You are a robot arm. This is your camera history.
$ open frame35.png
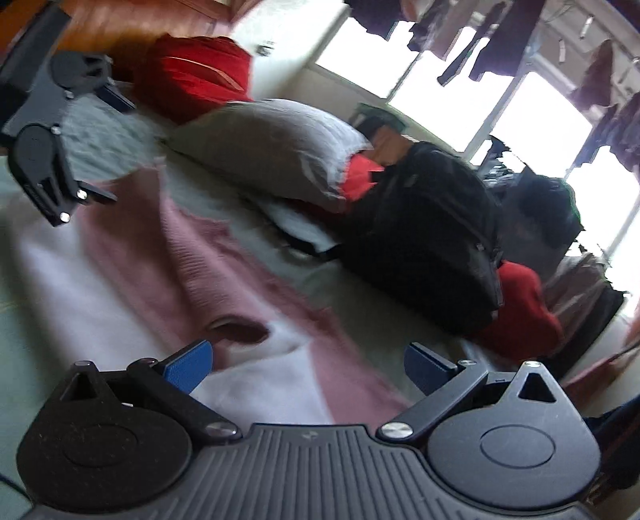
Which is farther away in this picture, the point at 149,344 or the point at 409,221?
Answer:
The point at 409,221.
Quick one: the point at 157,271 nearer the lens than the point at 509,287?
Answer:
Yes.
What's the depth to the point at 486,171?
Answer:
Around 148.6 centimeters.
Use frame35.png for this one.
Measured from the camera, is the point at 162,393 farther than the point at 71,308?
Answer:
No.
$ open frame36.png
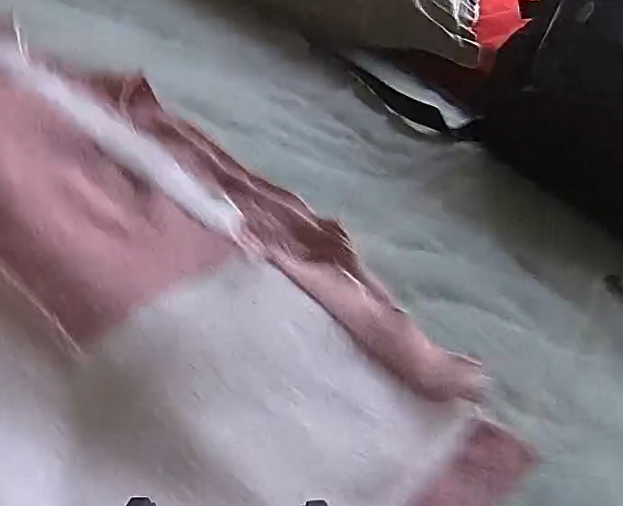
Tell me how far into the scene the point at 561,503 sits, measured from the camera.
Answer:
Around 33.9 centimeters.
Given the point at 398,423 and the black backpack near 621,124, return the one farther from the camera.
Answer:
The black backpack near 621,124.
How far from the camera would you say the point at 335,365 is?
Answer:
Around 32.5 centimeters.
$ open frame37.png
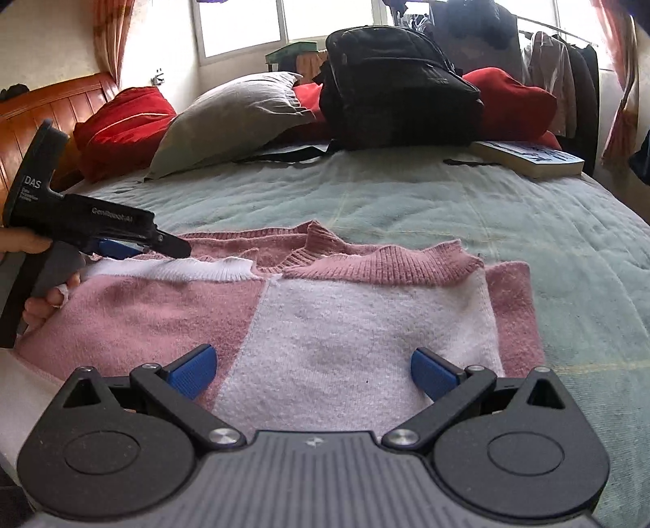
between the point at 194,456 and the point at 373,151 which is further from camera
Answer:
The point at 373,151.
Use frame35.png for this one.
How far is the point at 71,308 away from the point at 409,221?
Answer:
Around 47.6 centimeters.
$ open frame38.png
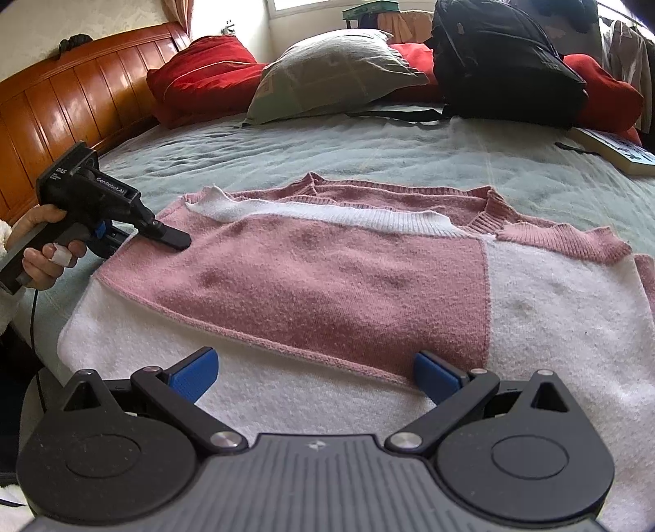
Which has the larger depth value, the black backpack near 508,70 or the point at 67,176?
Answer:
The black backpack near 508,70.
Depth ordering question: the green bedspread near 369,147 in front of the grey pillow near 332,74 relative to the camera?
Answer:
Yes.
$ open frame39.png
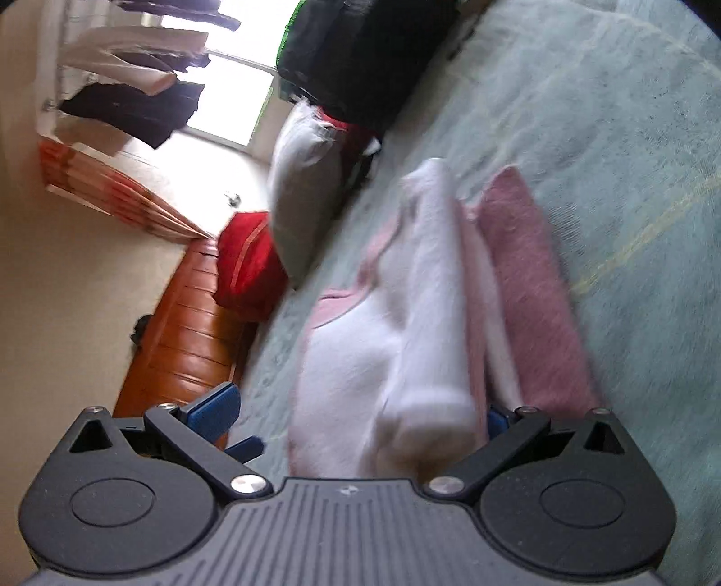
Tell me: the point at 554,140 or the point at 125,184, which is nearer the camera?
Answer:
The point at 554,140.
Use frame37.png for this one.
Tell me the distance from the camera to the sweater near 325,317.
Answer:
Around 16.5 centimeters.
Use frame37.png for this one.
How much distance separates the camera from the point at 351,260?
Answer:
Around 20.9 centimeters.
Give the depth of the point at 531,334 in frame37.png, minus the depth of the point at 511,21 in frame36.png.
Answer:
-87.3 centimeters.
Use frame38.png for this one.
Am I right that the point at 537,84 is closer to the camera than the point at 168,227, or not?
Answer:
No.
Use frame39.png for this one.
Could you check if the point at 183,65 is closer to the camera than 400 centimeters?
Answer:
Yes.
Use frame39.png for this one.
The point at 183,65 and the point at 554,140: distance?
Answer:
Around 244.5 centimeters.
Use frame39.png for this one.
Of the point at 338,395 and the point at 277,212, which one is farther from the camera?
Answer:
The point at 277,212.
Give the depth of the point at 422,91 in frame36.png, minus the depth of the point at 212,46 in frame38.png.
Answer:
-14.2 centimeters.
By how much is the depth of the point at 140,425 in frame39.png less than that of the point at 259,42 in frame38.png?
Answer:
179.1 centimeters.
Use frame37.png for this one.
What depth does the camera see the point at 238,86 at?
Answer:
Around 70.6 centimeters.
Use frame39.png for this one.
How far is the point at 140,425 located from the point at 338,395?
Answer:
Around 14.7 centimeters.
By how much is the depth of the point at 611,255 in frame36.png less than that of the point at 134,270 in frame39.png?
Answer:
92.9 centimeters.
